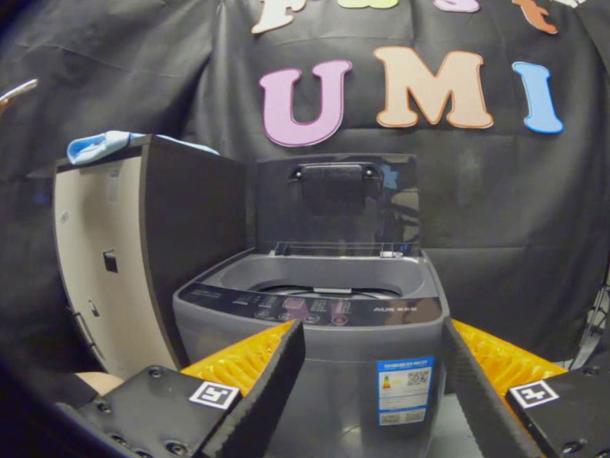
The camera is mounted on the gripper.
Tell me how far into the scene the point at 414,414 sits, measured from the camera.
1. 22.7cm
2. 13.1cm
1. 22.7cm
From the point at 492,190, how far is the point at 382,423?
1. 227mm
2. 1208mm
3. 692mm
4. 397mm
3. 692mm
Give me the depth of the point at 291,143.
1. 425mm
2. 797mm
2. 797mm
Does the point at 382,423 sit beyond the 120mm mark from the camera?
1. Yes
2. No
1. Yes
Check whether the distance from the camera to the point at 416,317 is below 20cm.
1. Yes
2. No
2. No
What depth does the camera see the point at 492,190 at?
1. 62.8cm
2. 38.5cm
1. 62.8cm
